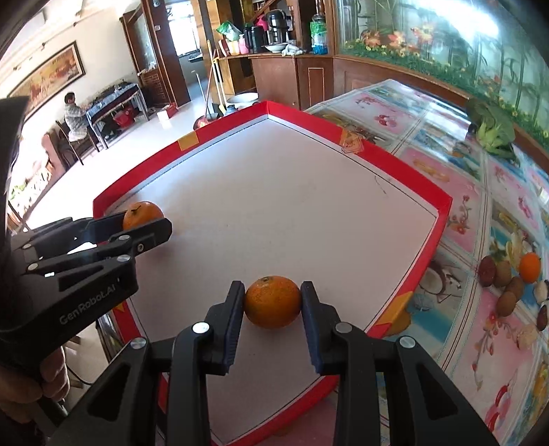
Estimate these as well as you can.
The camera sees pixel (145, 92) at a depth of 118.0 inches.
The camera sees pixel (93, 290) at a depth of 2.4 inches.
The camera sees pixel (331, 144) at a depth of 9.0 inches.
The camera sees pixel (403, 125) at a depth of 11.3 inches.
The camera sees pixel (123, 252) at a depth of 3.7 inches.
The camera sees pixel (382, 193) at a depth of 7.2 inches.
